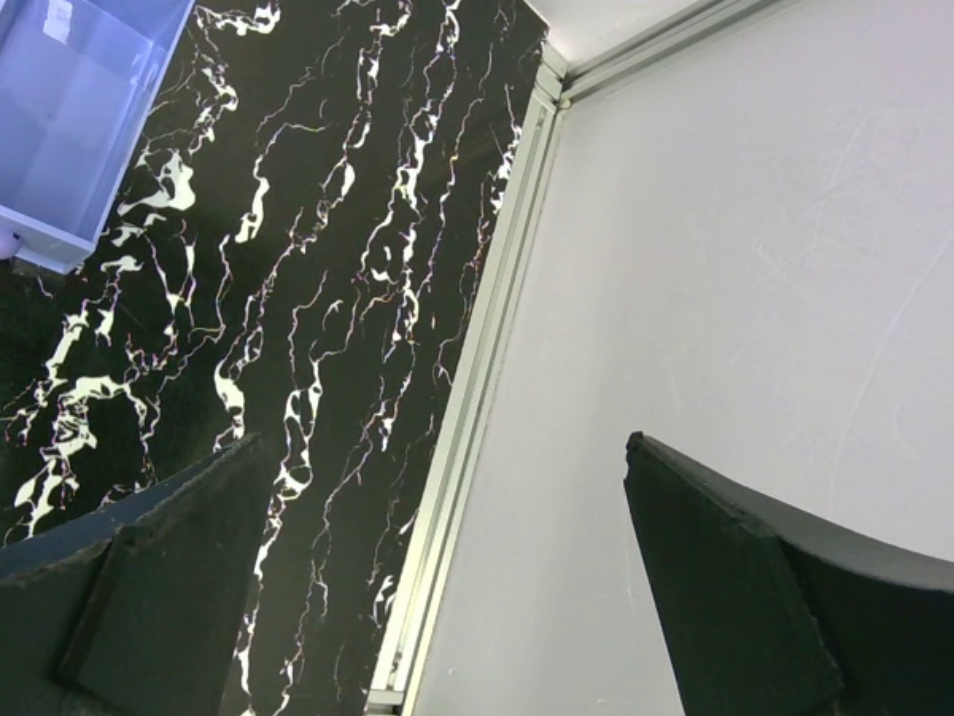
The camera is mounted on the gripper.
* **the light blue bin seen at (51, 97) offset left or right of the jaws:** left 232 millimetres
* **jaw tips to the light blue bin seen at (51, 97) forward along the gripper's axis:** 274 millimetres
